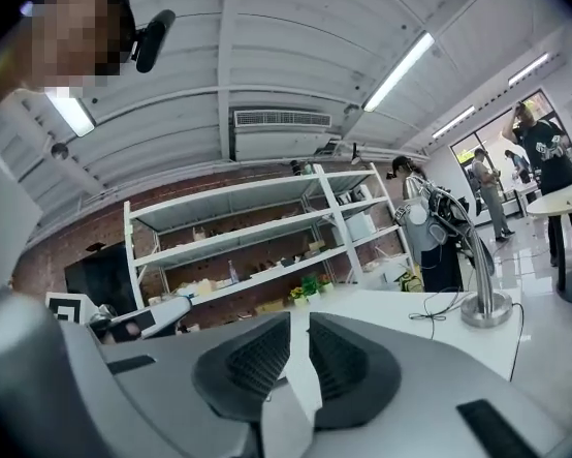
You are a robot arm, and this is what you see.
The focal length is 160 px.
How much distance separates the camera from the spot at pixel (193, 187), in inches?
It's 75.5 in away.
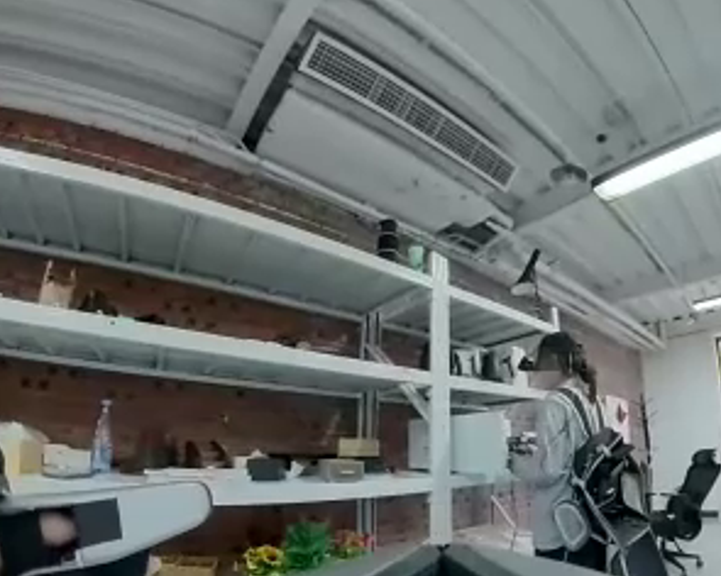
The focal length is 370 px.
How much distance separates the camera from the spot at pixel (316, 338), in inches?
It's 74.5 in away.
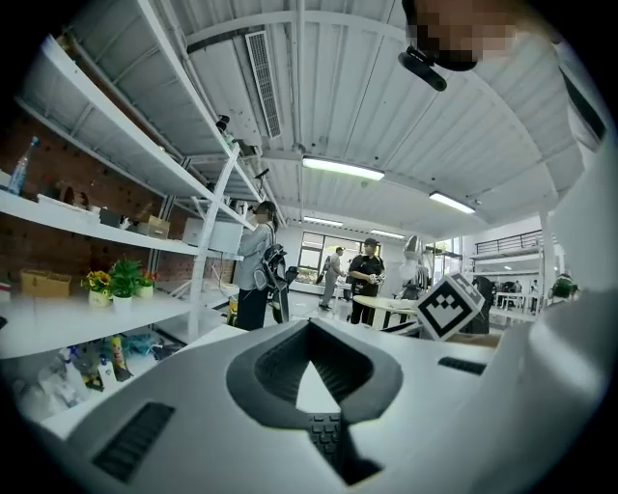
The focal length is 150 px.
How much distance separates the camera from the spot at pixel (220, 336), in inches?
It's 15.1 in away.
